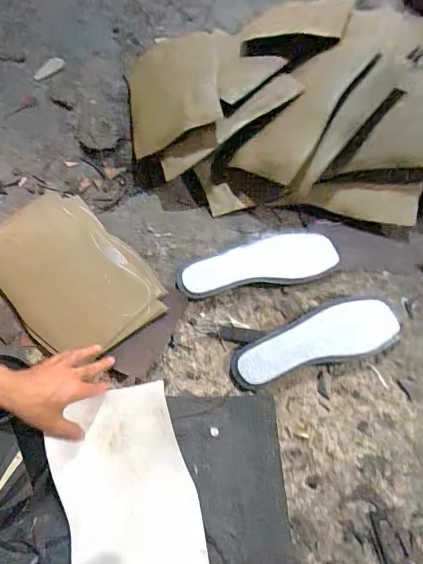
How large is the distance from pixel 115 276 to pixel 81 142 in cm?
35.3

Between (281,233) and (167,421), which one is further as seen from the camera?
(281,233)

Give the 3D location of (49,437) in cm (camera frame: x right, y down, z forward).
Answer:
(-22.2, 21.2, 46.1)

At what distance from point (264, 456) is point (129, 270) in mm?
344

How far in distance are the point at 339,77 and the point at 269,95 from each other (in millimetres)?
109

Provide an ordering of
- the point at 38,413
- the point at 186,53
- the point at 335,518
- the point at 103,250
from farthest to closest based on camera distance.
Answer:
the point at 186,53 → the point at 103,250 → the point at 335,518 → the point at 38,413

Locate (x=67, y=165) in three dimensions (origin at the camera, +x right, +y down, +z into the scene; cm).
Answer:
(-29.6, -22.5, 78.5)

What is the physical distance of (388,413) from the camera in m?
0.578

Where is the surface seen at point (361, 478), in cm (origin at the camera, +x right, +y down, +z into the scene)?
(19.9, 27.2, 52.4)

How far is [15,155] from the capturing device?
78.1 centimetres

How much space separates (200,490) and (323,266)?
37.8 cm

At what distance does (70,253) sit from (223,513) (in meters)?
0.455

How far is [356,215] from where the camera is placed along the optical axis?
74.3 cm

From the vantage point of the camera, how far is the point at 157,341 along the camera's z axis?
0.577m

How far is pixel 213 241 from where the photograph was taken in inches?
27.10

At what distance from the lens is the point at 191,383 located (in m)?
0.561

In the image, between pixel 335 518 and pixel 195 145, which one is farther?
pixel 195 145

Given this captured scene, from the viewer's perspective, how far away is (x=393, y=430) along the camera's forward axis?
565mm

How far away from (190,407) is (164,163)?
1.492ft

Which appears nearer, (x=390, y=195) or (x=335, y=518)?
(x=335, y=518)

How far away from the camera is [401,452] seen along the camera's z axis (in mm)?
547

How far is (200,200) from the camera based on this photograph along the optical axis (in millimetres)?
755

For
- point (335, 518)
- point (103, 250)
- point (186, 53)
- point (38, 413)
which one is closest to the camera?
point (38, 413)
